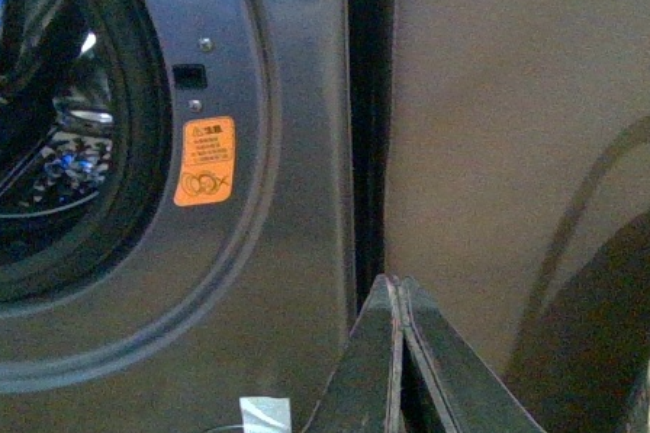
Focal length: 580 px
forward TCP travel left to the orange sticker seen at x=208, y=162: 23.1 centimetres
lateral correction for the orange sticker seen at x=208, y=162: left
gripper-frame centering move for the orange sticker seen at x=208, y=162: left 8.5 centimetres and down 10.9 centimetres
